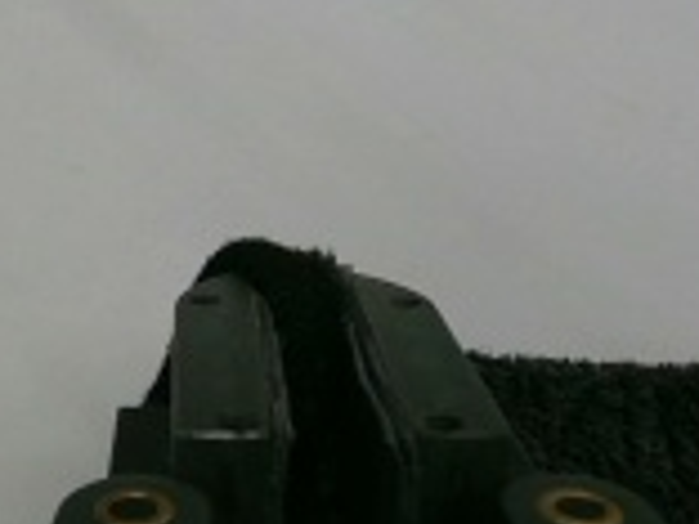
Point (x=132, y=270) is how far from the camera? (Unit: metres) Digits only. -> 0.164
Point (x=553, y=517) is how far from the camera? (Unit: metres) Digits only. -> 0.072
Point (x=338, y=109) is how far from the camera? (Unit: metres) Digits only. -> 0.194
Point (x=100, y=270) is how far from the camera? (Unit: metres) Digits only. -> 0.162
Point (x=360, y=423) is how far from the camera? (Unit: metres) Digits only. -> 0.092
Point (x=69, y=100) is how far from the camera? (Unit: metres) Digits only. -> 0.182
